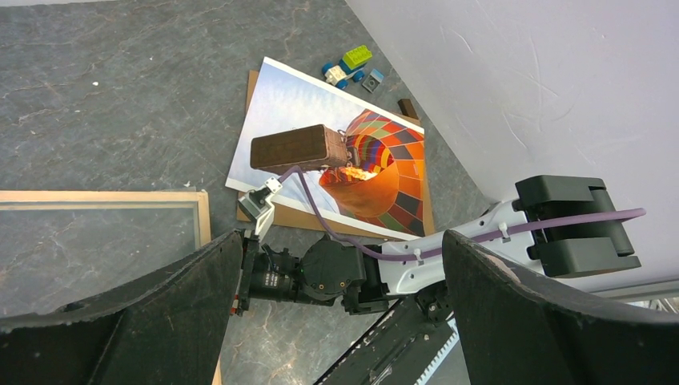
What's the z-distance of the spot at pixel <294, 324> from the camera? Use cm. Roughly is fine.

I'd say 52 centimeters.

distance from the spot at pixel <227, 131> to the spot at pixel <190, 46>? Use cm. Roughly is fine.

That's roughly 18 centimeters.

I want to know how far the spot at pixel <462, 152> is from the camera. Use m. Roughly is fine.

Roughly 0.88 meters.

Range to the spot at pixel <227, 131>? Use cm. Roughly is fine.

Depth: 59 centimeters.

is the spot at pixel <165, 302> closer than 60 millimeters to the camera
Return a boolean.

false

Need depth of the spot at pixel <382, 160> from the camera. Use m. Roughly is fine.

0.73 meters from the camera.

